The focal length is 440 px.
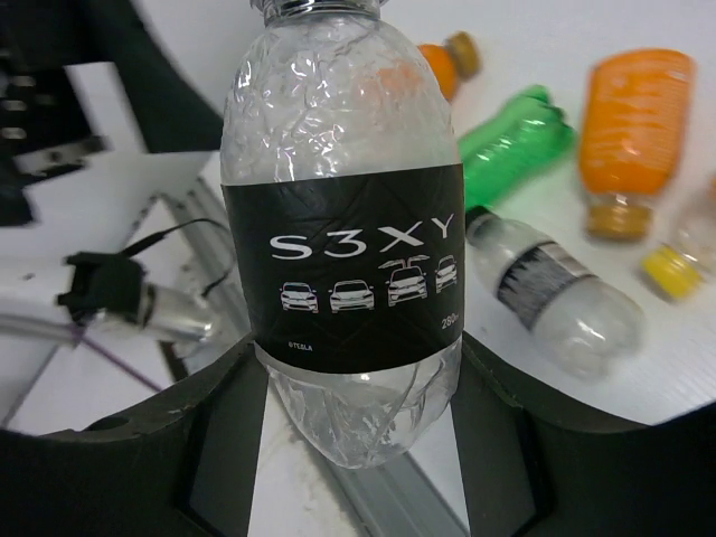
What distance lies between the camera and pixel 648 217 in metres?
0.291

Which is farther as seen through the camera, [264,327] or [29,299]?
[29,299]

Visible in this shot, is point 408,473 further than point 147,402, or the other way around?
point 408,473

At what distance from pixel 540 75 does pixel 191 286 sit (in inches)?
19.84

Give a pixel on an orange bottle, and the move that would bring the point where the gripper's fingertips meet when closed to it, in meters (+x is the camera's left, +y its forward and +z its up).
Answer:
[631, 123], offset (-0.175, 0.132, 0.119)

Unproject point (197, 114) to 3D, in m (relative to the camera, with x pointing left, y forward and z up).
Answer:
(0.087, 0.229, 0.082)

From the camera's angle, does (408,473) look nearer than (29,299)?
Yes

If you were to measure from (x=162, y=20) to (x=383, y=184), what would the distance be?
0.770 m

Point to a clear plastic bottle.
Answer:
(347, 257)

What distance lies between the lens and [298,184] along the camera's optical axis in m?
0.095

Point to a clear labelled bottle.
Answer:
[553, 295]

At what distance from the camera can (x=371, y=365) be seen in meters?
0.109

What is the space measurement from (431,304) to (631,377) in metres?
0.245

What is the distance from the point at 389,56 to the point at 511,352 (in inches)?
11.20

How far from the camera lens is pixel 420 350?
4.38 inches

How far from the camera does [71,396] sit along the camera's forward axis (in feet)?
2.451

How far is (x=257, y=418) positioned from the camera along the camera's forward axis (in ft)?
0.420

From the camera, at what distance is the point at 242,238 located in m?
0.111

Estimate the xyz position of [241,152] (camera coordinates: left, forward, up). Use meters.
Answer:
(0.028, 0.102, 0.028)

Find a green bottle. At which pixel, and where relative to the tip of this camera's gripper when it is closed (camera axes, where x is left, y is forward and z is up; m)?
[515, 141], offset (-0.122, 0.199, 0.127)

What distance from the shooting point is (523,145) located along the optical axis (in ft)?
1.141
